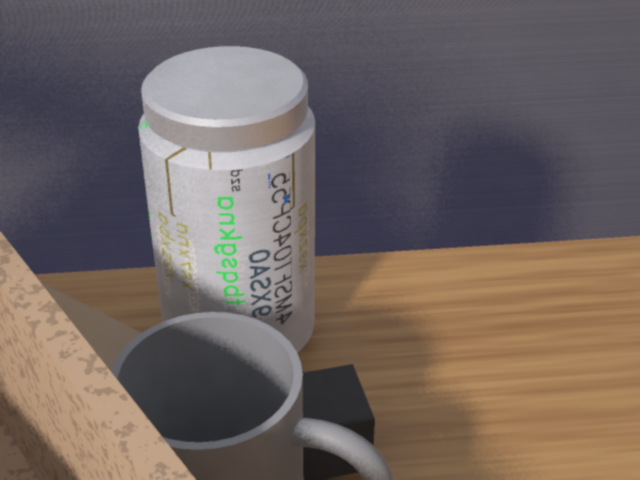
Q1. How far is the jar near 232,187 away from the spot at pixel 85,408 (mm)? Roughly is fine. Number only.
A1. 131

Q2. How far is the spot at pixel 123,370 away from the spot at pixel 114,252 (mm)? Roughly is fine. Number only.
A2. 635

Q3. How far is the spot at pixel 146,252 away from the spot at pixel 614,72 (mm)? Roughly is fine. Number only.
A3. 481

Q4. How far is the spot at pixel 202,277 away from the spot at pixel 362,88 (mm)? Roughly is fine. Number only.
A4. 497

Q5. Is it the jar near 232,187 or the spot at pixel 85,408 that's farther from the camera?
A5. jar near 232,187

